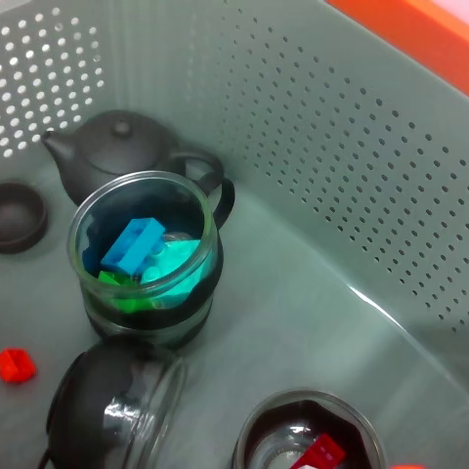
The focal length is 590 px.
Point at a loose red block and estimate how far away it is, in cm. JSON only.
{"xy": [15, 365], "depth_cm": 33.3}
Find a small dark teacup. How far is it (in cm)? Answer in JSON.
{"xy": [5, 218], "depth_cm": 38.0}
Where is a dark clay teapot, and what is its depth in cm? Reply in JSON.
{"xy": [124, 156], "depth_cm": 37.1}
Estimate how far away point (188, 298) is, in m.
0.301
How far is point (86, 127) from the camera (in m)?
0.383
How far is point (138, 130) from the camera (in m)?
0.380
